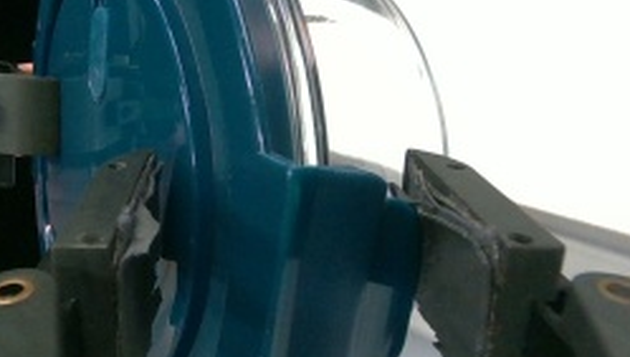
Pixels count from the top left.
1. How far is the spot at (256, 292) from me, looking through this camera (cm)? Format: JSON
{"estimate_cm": 7.9}
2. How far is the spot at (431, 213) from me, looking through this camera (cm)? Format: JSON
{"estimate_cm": 8.8}
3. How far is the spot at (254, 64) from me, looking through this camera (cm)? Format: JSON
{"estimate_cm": 8.2}
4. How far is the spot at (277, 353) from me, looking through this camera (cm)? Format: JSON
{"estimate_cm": 7.7}
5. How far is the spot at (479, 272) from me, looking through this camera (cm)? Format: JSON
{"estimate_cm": 7.6}
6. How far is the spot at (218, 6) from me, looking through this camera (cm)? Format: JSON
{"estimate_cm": 8.6}
